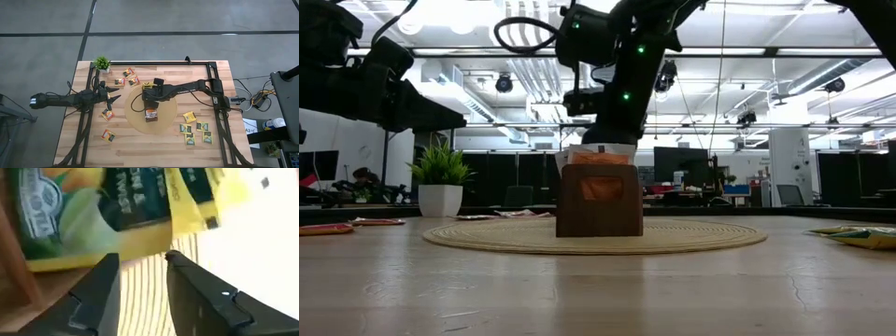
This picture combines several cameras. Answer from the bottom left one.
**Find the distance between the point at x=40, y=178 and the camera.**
The point at x=40, y=178 sits about 13 cm away.

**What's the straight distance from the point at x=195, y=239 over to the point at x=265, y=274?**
Roughly 8 cm in a straight line.

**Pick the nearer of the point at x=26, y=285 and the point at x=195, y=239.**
That's the point at x=26, y=285.

